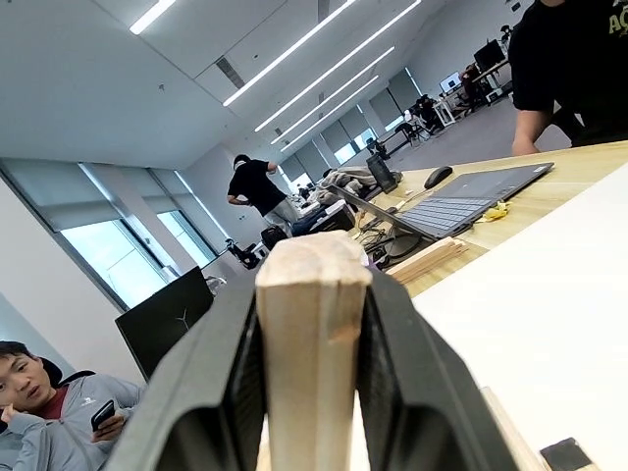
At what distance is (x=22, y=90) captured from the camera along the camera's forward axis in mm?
2250

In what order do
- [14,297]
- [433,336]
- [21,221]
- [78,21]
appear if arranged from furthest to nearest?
[78,21], [21,221], [14,297], [433,336]

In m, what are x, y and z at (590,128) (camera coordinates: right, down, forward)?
(0.835, -0.379, 0.888)

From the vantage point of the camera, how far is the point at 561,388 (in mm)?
219

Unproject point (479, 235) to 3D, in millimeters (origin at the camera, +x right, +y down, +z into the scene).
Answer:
(282, -30, 507)

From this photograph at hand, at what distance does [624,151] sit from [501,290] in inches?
12.86

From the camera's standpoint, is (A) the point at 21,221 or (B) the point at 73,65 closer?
(A) the point at 21,221

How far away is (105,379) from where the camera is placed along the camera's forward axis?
44.76 inches

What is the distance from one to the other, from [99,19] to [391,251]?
2.864 metres

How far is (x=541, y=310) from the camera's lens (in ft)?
0.952

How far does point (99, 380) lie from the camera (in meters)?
1.123

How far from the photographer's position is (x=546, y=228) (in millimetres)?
394

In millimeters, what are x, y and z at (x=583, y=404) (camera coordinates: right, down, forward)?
(184, 103, 200)

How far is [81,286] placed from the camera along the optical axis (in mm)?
1732

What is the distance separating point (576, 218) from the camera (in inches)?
14.60

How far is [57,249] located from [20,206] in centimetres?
30.6

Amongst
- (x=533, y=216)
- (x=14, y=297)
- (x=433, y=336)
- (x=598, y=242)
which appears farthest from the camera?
(x=14, y=297)

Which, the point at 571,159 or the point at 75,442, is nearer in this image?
the point at 571,159

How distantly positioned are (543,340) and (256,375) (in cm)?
29.4

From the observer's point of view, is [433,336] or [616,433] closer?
[433,336]

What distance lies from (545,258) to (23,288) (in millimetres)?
2002

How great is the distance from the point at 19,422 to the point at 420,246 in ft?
4.279

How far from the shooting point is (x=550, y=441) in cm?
19.5
